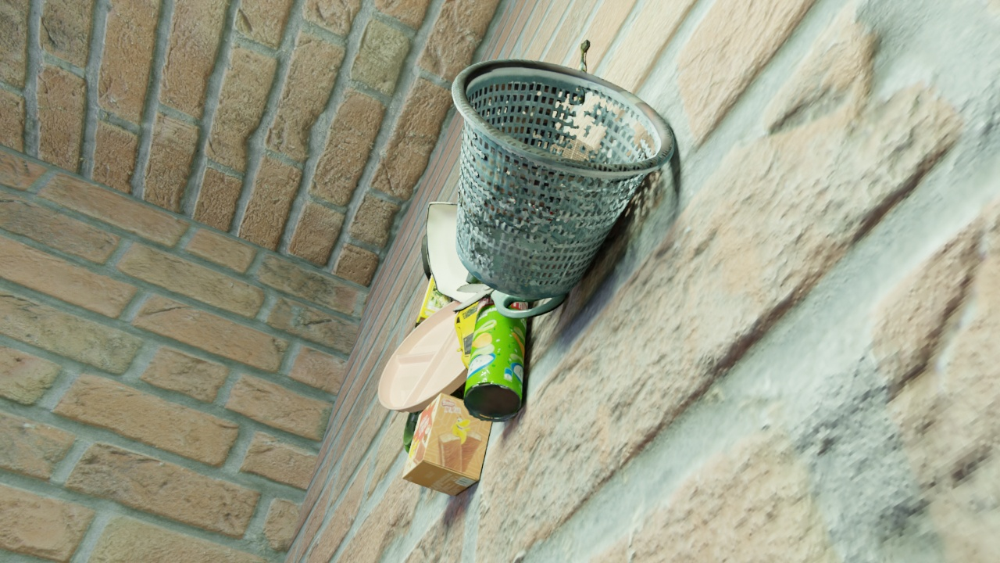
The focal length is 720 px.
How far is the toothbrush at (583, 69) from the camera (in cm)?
116.9
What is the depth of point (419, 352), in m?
1.098
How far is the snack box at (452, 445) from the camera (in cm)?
92.9
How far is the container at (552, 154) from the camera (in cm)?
91.8
